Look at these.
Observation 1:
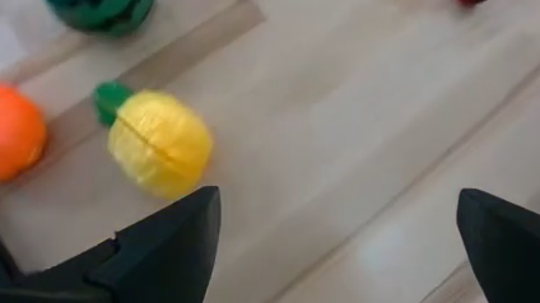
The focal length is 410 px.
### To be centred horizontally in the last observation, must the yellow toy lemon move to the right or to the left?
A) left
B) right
B) right

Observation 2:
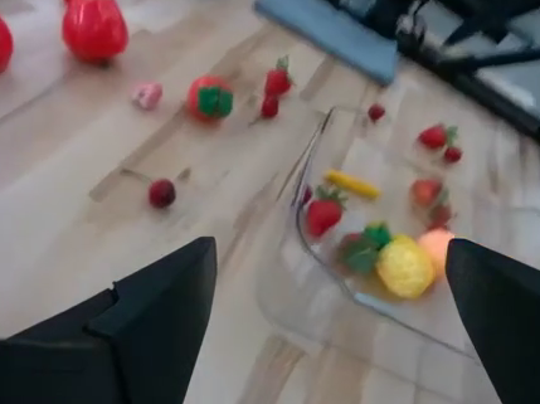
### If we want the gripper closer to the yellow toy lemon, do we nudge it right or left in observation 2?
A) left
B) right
B) right

